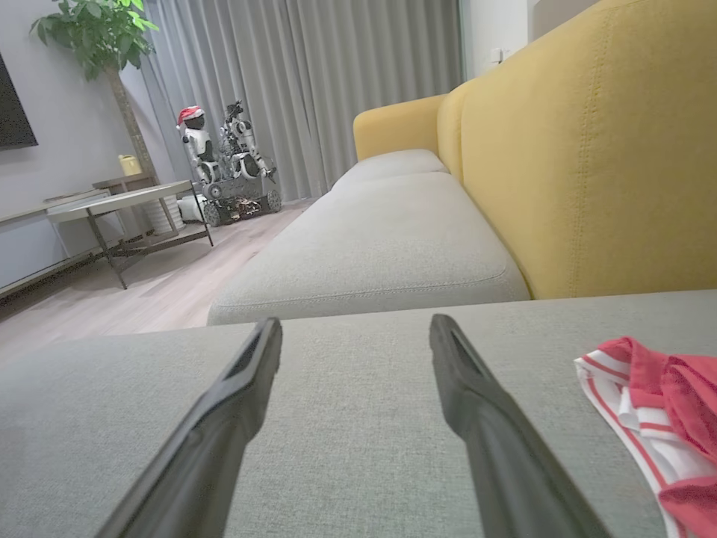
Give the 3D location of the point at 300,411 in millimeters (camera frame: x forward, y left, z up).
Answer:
(267, 43, -107)

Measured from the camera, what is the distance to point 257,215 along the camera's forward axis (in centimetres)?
337.1

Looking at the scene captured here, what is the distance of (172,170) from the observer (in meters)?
3.87

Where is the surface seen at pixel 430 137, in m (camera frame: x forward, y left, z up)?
(2.656, -0.501, 0.910)

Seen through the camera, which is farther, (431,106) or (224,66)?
(224,66)

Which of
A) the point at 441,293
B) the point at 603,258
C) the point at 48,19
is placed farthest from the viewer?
the point at 48,19

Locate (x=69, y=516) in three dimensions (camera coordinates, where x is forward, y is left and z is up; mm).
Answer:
(212, 185, -158)

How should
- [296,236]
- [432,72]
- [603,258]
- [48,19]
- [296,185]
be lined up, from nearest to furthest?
[603,258] → [296,236] → [48,19] → [432,72] → [296,185]

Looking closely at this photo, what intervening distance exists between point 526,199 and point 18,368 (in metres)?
0.77

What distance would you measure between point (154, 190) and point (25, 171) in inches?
43.99

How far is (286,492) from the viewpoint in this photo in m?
0.20

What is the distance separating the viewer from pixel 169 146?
385.7cm

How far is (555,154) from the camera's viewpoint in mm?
481

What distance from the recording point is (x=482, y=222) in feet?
2.69

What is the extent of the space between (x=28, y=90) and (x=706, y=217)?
353.7 centimetres

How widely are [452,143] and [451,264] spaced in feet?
3.94

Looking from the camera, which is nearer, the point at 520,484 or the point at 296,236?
the point at 520,484

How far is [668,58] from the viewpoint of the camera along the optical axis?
0.38m

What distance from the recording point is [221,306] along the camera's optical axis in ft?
2.10

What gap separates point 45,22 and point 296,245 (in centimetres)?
320.3

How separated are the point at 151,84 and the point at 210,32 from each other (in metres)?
0.80

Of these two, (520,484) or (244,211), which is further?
(244,211)

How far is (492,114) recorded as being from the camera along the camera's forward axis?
2.715 feet
